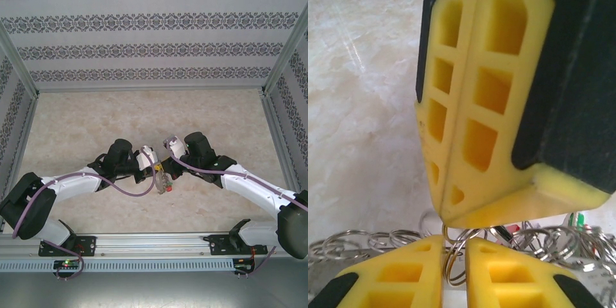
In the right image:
> What is the depth value of the spot at (532, 271)?
A. 12.2 centimetres
B. 6.7 centimetres
B
> What's the camera depth reading for the spot at (511, 267)?
A. 14.5 centimetres
B. 7.2 centimetres
B
> Find the distance between the spot at (532, 271) and the spot at (330, 105).
A. 74.8 centimetres
B. 22.7 centimetres
C. 33.8 centimetres
D. 50.3 centimetres
C
> From the camera's point of view, which is nearer: the spot at (573, 280) or the spot at (330, 105)?
A. the spot at (330, 105)
B. the spot at (573, 280)
B
